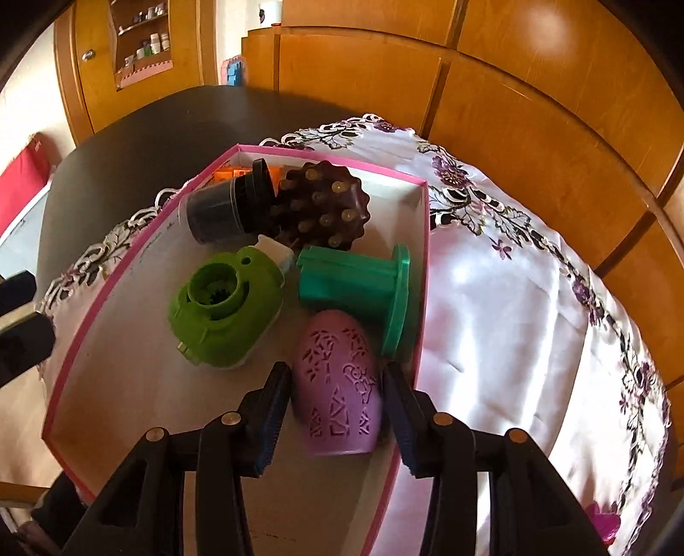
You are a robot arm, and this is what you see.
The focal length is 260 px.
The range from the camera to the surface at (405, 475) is 11.2 centimetres.
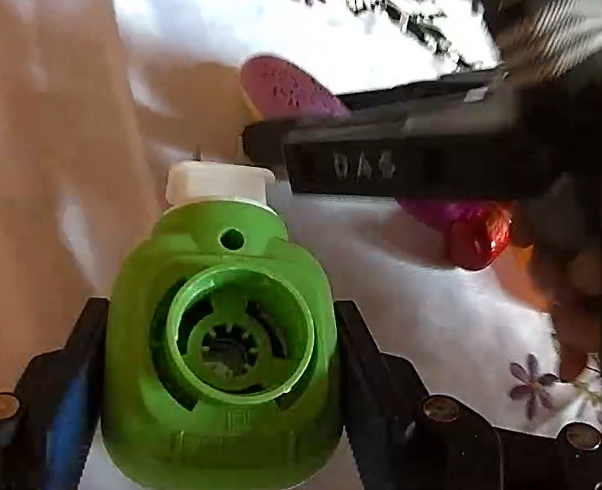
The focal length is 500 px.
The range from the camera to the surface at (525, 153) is 10.3 centimetres.
